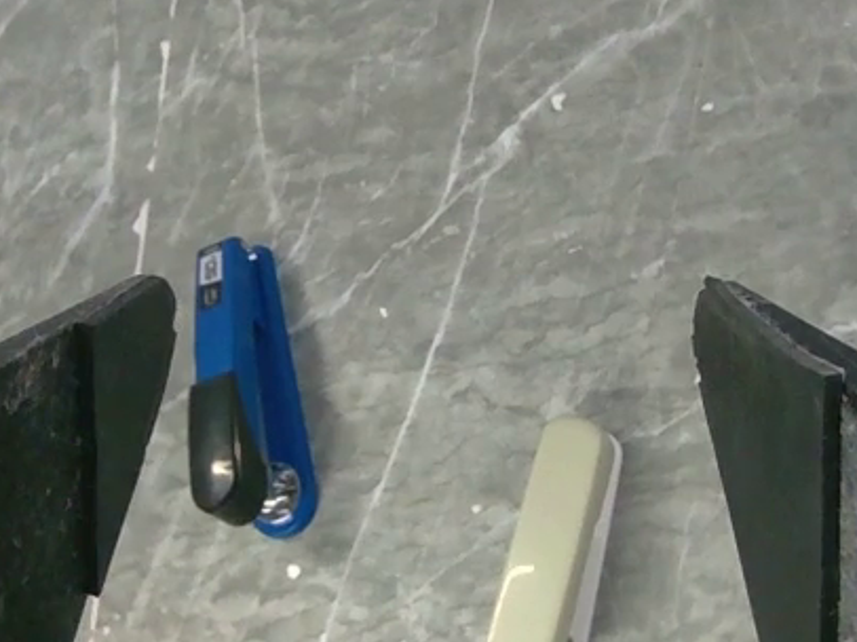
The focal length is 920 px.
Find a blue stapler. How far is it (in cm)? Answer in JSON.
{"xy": [254, 484], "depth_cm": 41.0}
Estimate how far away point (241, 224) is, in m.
0.527
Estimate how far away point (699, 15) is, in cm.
46.7
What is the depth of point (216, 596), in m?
0.452
